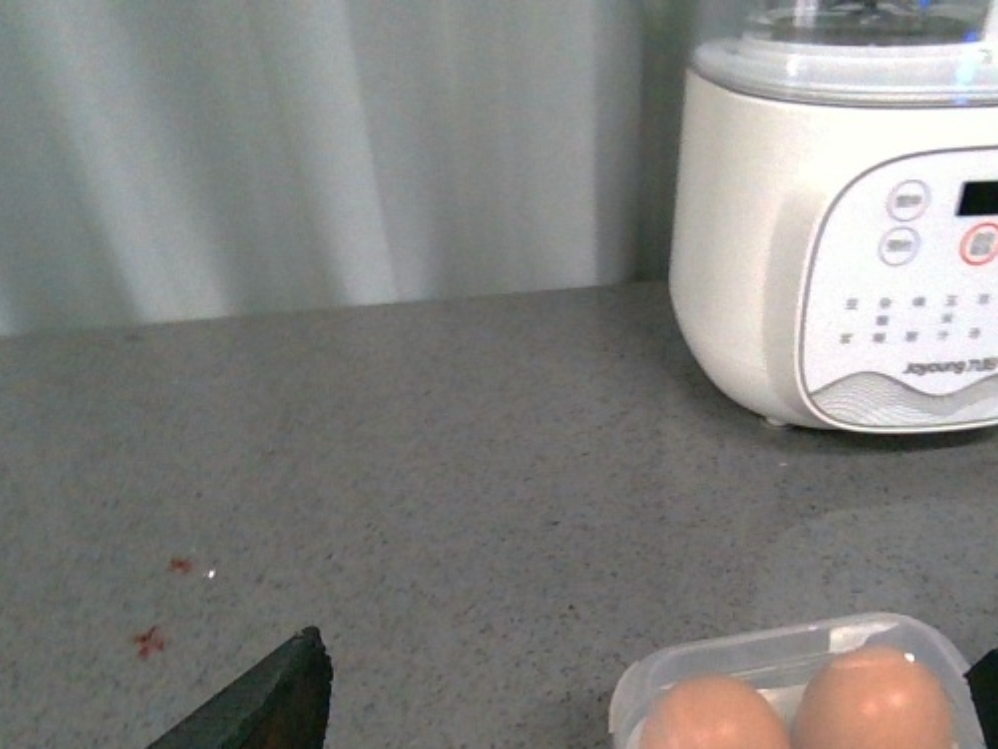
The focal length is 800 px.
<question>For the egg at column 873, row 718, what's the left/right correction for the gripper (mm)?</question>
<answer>Compared with the fingertips, the egg at column 873, row 718 sits off to the side by 67 millimeters to the right.</answer>
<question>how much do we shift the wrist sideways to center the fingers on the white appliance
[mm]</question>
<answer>I need to move sideways to line up with the white appliance, and the move is 132 millimeters to the right.</answer>
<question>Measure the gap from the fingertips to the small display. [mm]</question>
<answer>The small display lies roughly 320 millimeters from the fingertips.</answer>
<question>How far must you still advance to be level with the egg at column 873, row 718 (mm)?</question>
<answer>Ignoring sideways offset, the egg at column 873, row 718 is ahead of the fingertips along the approach axis by 69 millimeters.</answer>
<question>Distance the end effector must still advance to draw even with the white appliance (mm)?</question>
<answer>The approach depth from the fingertips to the white appliance is about 273 millimeters.</answer>
